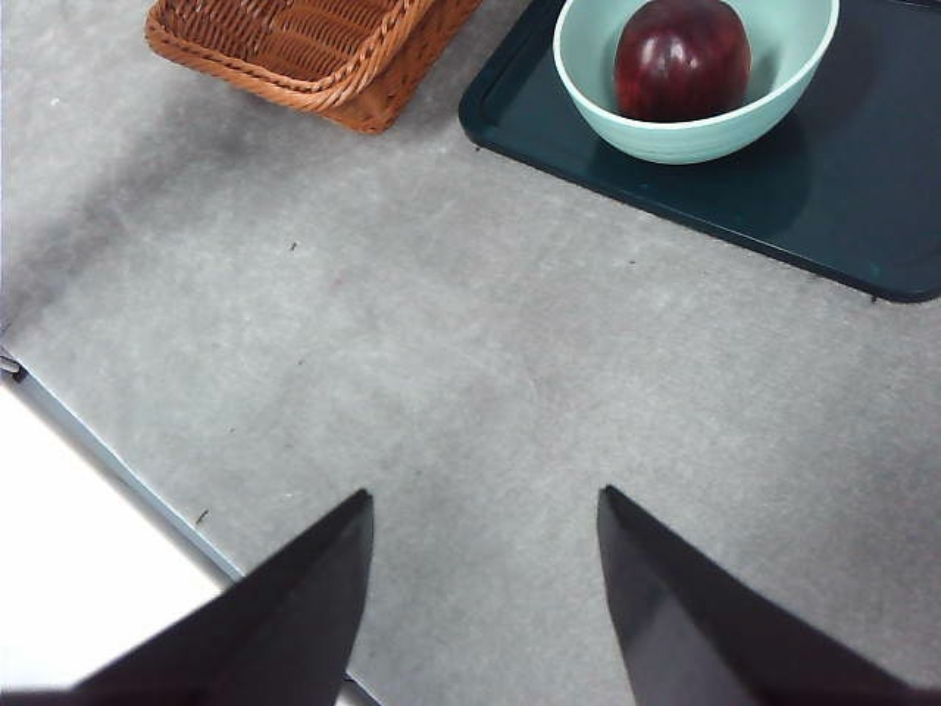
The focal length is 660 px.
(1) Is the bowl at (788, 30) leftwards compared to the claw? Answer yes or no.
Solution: no
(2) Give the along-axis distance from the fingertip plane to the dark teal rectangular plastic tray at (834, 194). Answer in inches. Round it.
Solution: About 8 inches.
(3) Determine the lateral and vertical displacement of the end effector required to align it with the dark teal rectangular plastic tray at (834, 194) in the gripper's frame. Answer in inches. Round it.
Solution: Move 6 inches right and 1 inch up.
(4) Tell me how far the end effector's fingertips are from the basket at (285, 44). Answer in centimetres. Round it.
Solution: Something like 43 centimetres.
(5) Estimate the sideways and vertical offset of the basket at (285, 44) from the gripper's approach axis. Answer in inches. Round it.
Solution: Shift 5 inches left and 4 inches up.
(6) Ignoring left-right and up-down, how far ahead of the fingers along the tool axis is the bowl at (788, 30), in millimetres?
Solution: 234 millimetres or so.
